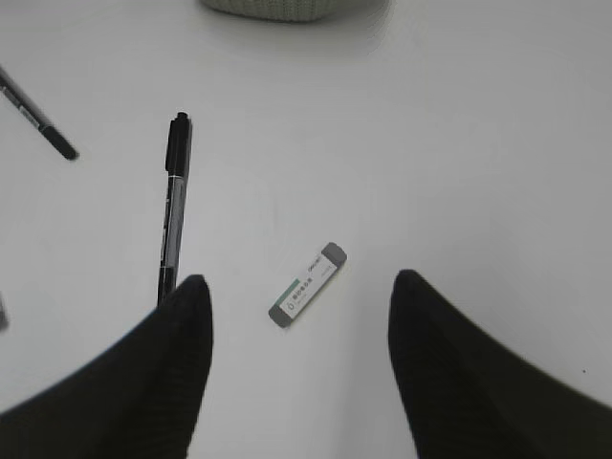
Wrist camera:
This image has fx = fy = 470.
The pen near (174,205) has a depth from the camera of 31.9 cm.
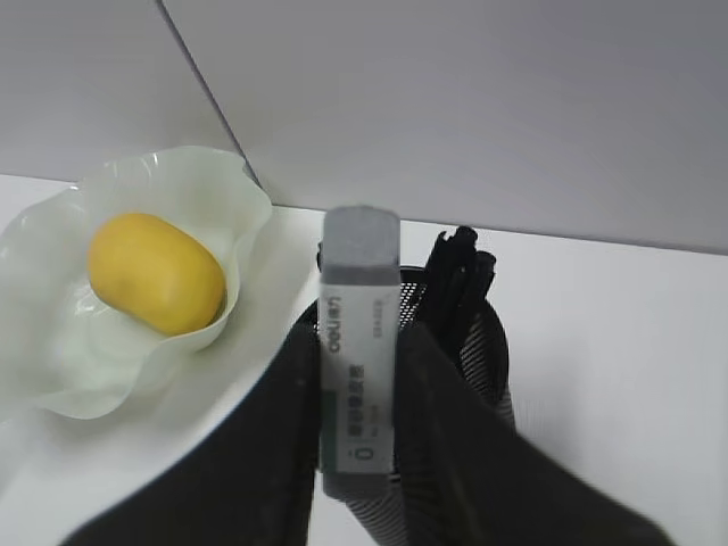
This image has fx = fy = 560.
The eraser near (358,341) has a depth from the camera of 10.8 cm.
